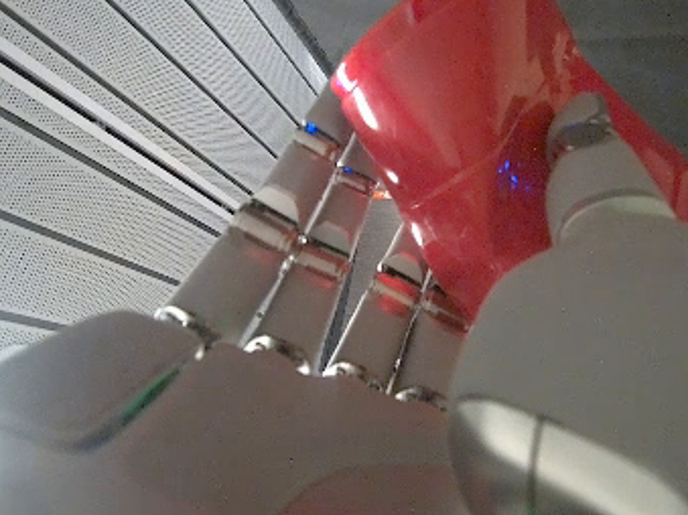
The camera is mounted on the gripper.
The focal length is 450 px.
The picture puts the spot at pixel 620,61 at a depth of 67 centimeters.
The z-distance from the camera to the spot at pixel 632,7 is 58 centimeters.
Seen from the camera, the spot at pixel 617,39 lies at a depth of 64 centimeters.
Depth-wise, of the spot at pixel 609,31 and the spot at pixel 307,11, the nearer is the spot at pixel 609,31.
From the lens, the spot at pixel 569,17 is about 63 centimeters away.
The spot at pixel 654,67 sits 66 centimeters from the camera.
